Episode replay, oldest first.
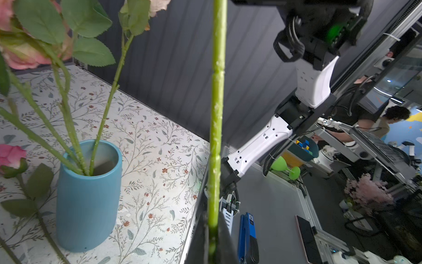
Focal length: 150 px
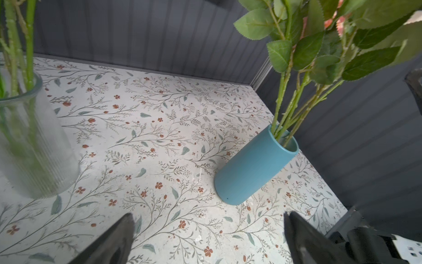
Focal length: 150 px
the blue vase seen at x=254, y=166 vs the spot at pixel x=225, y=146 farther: spot at pixel x=225, y=146
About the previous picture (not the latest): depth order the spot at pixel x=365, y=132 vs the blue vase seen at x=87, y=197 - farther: spot at pixel x=365, y=132
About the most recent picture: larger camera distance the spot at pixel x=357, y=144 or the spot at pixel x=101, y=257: spot at pixel x=357, y=144
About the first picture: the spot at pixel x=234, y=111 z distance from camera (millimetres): 710
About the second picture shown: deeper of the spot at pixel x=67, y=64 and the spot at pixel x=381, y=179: spot at pixel x=381, y=179
